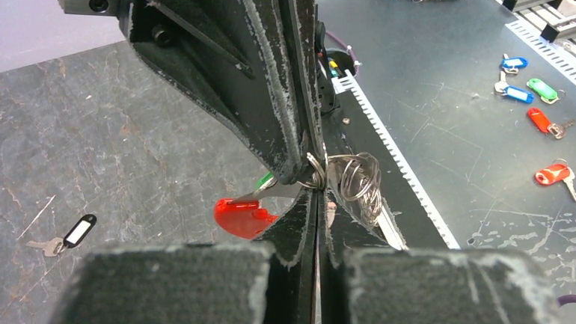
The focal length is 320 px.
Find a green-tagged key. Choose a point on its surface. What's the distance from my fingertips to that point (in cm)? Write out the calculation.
Where the fingertips would meet: at (318, 186), depth: about 14.9 cm
Green-tagged key: at (547, 93), depth: about 52.4 cm
Forward = object depth - fingertip depth = 52.4 - 14.9 = 37.5 cm
Right of the fingertips: about 37.0 cm
Down from the fingertips: about -10.3 cm
Distance = sqrt(forward^2 + right^2 + down^2) = sqrt(37.5^2 + 37.0^2 + (-10.3)^2) = 53.7 cm
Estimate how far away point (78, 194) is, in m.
0.471
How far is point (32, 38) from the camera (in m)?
0.647
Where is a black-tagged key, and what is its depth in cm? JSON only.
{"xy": [82, 227], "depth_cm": 43.8}
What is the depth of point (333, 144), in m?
0.496
